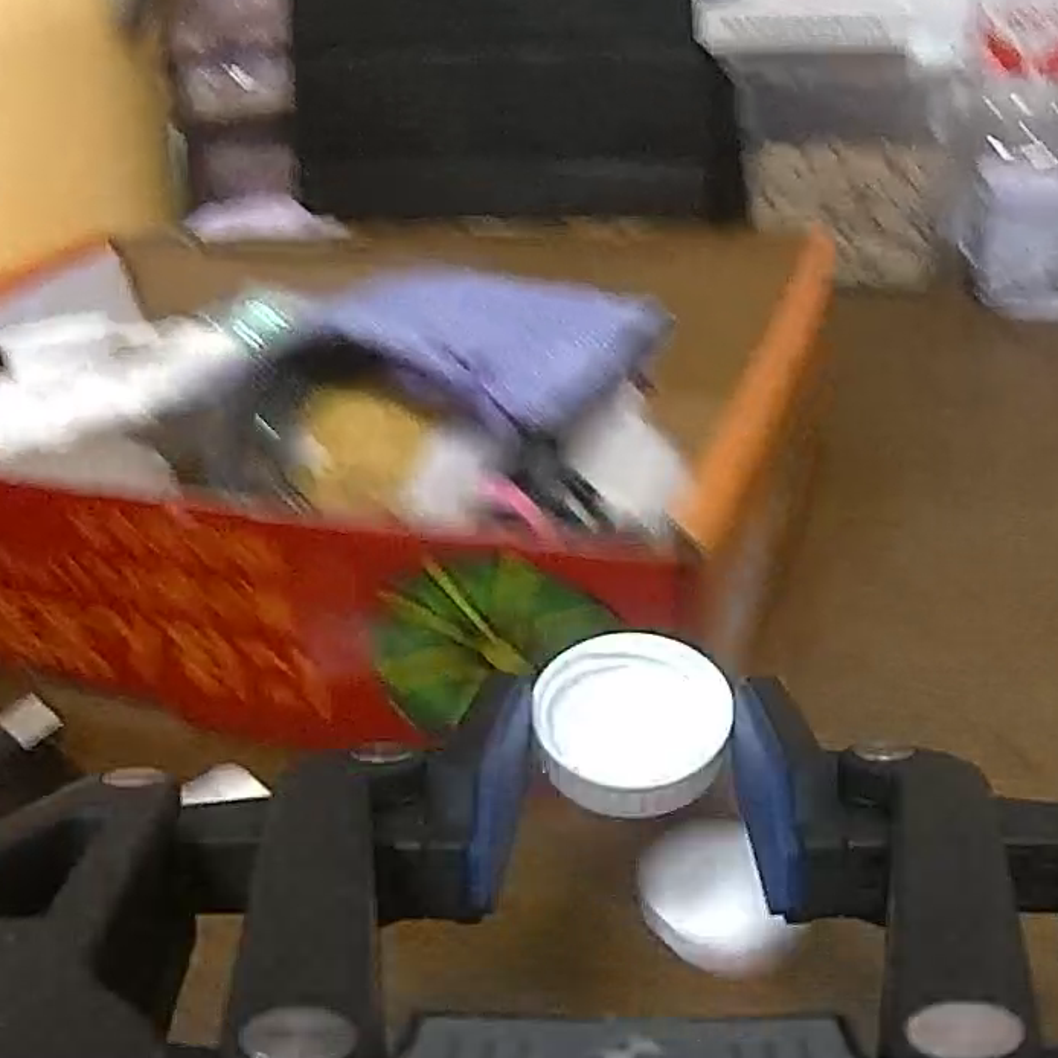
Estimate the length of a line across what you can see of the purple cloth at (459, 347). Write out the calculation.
Actual size ≈ 9.3 cm
Endpoints: (300, 327), (636, 370)
Apparent size = √((636 - 300)² + (370 - 327)²) = 339 px
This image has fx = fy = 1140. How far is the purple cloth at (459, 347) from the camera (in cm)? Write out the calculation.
Distance = focal length × actual size / apparent size = 1140 × 9.3 / 339 = 31.3 cm
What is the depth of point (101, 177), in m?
0.540
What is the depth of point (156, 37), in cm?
55.9
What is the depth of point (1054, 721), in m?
0.259
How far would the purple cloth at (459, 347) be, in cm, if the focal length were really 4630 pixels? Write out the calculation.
Distance = focal length × actual size / apparent size = 4630 × 9.3 / 339 = 127.0 cm
